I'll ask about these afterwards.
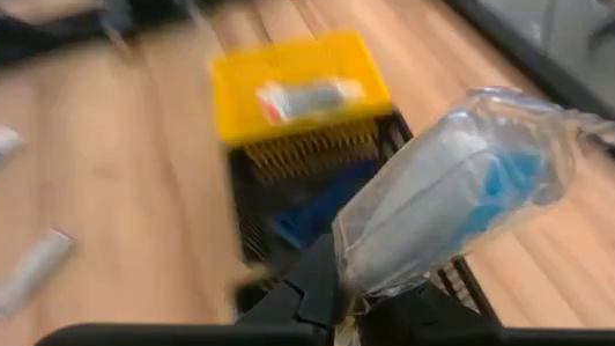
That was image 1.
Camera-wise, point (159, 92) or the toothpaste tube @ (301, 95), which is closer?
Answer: The toothpaste tube @ (301, 95), by the look of it.
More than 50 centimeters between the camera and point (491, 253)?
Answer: no
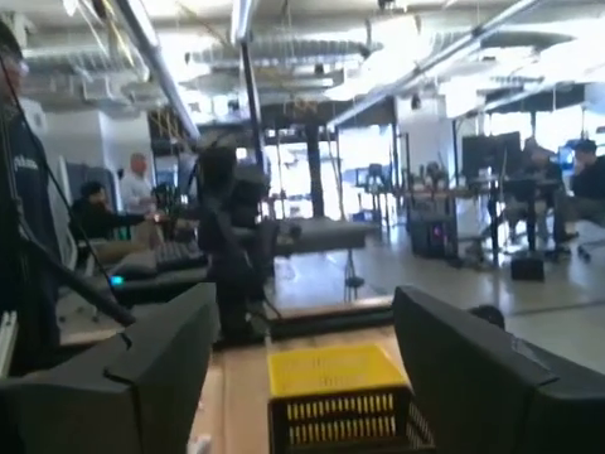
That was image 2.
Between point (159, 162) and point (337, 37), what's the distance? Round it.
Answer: Approximately 224 centimeters.
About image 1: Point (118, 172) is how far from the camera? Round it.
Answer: About 38 centimeters from the camera.
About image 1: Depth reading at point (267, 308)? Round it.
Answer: 6 centimeters, roughly.
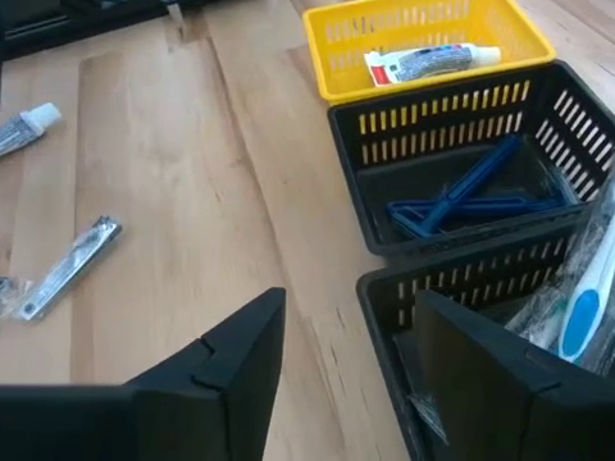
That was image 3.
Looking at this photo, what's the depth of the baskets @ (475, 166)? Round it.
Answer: I'd say 27 centimeters.
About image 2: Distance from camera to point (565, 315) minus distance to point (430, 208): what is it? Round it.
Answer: I'd say -160 centimeters.
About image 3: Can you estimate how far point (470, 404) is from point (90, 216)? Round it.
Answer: They're about 30 centimeters apart.
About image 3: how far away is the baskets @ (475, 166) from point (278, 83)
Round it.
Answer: The distance is about 19 centimeters.
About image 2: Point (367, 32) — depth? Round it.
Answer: I'd say 410 centimeters.
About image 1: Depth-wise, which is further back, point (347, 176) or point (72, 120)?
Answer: Point (72, 120), by depth.
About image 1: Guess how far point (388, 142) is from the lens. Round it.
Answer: It's 34 centimeters away.
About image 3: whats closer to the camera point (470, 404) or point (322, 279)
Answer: The nearer one is point (470, 404).
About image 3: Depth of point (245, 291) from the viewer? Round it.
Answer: That's 26 centimeters.
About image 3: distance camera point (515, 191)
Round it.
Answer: Maybe 27 centimeters.
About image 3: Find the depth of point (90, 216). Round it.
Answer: 31 centimeters from the camera.
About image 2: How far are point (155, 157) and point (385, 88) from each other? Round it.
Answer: Around 264 centimeters, point to point.
